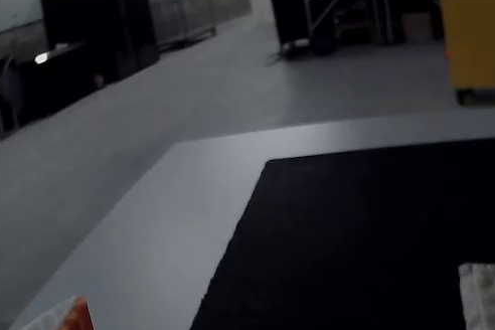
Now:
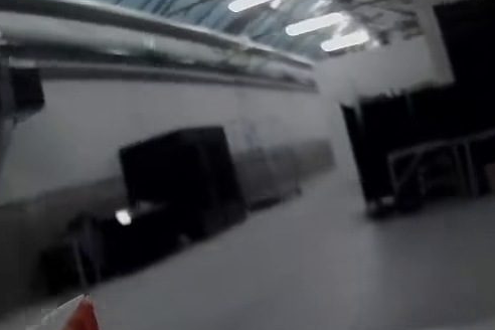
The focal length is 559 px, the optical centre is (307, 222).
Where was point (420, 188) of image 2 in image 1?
[335, 32]
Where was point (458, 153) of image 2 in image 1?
[377, 1]
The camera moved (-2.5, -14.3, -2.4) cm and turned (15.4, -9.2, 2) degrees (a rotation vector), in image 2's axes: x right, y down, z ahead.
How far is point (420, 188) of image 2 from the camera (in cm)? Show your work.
Match in image 1: (335, 32)
Lens distortion: too large to triangulate
Depth by eye ≈ 658.1 cm
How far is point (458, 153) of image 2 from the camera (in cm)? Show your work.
Match in image 1: (377, 1)
Lens distortion: too large to triangulate
Depth by eye ≈ 620.8 cm
